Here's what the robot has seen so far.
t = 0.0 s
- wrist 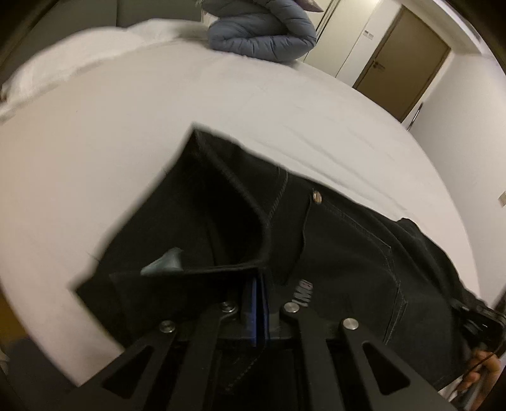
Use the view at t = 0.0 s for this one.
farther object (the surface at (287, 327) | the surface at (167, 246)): the surface at (167, 246)
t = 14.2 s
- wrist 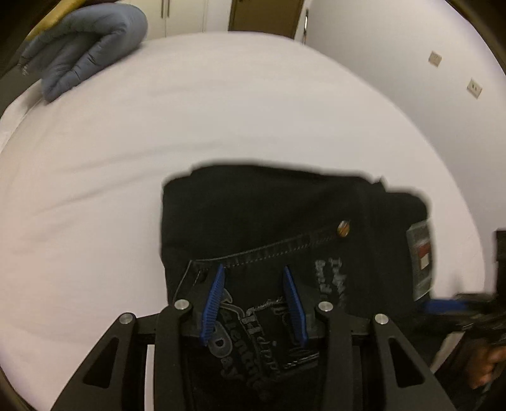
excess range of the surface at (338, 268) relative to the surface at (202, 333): 2.6 in
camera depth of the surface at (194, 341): 2.5 in
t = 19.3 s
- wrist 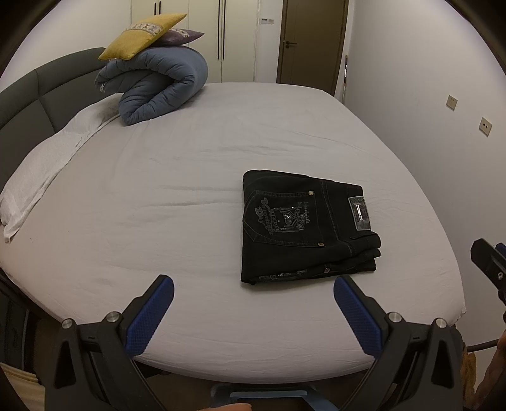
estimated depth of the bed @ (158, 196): 22.5 in
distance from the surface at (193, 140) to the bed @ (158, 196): 14.2 in
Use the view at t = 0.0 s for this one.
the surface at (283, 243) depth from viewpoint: 6.0 in
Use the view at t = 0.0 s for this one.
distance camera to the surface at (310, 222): 6.6 in
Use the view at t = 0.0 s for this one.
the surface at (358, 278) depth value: 5.8 in
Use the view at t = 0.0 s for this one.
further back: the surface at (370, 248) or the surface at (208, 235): the surface at (370, 248)
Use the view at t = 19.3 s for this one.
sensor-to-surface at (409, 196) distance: 24.7 in
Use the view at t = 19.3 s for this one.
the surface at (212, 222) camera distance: 20.3 in
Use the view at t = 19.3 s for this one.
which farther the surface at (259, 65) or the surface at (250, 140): the surface at (259, 65)
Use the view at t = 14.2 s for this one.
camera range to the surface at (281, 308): 4.1 in
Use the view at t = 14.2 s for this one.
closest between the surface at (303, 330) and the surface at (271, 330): the surface at (303, 330)
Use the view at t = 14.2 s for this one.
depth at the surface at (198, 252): 4.7 in
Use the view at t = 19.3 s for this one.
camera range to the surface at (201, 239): 18.9 in
